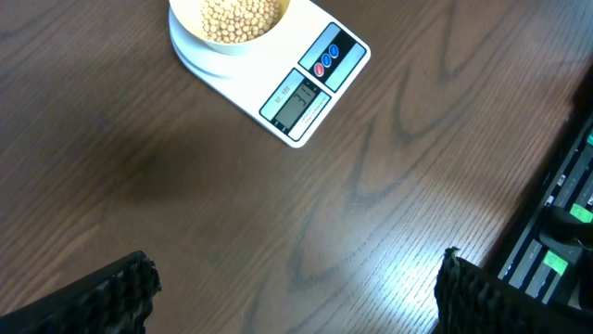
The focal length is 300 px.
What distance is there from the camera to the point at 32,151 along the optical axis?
34.0 centimetres

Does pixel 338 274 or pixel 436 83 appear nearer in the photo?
pixel 338 274

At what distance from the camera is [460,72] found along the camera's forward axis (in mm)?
376

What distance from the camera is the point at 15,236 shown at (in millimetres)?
327

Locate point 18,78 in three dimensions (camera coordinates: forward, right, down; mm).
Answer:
(351, -331, -105)

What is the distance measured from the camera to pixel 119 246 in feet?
1.086

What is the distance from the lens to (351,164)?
35.4cm

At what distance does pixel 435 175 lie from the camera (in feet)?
1.172

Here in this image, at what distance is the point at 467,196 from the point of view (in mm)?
356

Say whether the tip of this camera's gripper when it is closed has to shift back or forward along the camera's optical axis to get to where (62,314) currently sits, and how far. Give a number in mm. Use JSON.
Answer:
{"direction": "back", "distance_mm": 33}

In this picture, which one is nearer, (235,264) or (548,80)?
(235,264)

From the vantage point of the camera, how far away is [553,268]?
1.092 ft

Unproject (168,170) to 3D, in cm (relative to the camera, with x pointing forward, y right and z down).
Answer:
(34.4, -15.1, 0.3)

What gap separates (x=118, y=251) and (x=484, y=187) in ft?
1.404

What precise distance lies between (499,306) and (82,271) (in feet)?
1.284

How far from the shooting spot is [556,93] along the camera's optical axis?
378 mm

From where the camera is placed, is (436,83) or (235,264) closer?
(235,264)

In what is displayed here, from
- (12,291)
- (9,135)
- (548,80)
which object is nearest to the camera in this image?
(12,291)

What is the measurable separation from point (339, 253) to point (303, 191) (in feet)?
0.266

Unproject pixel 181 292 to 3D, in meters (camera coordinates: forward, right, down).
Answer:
(0.327, -0.130, 0.137)

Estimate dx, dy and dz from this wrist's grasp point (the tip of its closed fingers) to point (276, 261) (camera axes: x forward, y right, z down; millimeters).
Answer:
(241, -25, 71)

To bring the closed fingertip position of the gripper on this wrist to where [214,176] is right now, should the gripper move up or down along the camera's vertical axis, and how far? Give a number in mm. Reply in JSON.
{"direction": "up", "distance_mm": 23}

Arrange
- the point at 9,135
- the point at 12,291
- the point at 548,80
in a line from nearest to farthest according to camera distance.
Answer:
the point at 12,291, the point at 9,135, the point at 548,80

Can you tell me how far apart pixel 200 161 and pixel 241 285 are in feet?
0.479

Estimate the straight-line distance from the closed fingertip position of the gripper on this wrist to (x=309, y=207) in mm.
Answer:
251

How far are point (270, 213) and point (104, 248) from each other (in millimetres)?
187

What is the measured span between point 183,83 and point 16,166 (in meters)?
0.209
